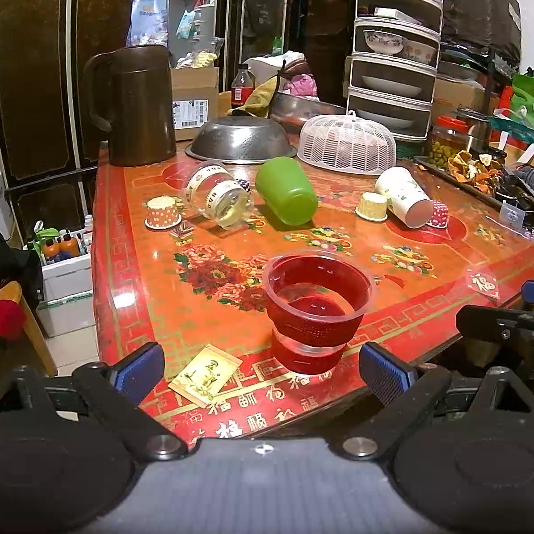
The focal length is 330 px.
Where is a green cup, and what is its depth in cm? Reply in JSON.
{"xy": [287, 190], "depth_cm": 40.7}
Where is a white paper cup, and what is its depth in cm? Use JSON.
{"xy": [404, 197], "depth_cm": 43.6}
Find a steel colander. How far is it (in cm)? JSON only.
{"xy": [241, 139], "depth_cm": 66.3}
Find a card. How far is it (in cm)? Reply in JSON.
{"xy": [205, 376], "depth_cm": 24.4}
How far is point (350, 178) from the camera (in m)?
0.62
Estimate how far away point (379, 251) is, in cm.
40.5
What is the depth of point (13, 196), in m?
1.05
